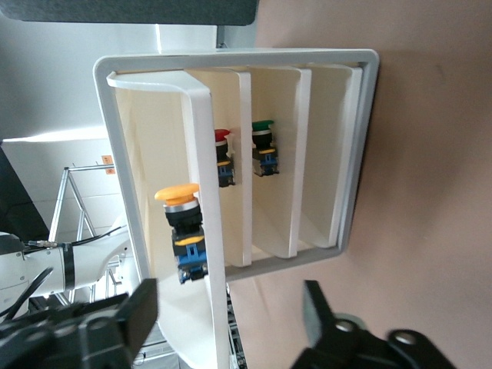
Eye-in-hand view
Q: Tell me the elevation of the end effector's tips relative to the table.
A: 22.1 cm.
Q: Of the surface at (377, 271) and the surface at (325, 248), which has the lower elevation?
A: The surface at (377, 271).
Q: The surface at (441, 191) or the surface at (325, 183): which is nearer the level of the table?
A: The surface at (441, 191).
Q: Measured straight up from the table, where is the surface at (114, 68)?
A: 27.8 cm.
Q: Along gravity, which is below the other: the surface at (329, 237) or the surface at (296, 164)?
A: The surface at (329, 237).
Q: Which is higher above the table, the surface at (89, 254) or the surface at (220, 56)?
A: The surface at (89, 254).
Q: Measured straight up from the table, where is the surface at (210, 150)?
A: 21.8 cm.
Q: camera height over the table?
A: 24.7 cm.
